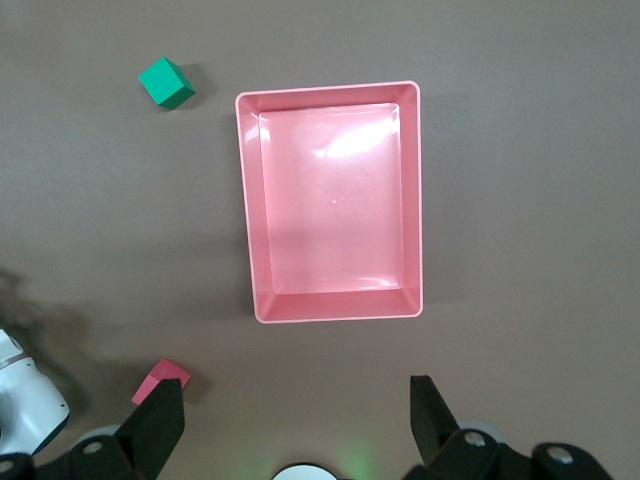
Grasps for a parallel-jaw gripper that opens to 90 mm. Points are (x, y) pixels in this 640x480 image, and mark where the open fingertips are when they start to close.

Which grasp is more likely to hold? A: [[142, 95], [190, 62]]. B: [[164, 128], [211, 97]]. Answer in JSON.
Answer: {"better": "A", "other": "misses"}

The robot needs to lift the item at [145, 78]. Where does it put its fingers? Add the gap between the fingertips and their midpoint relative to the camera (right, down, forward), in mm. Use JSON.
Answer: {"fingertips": [[154, 60], [188, 109]], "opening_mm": 87, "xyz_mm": [-228, -237, 581]}

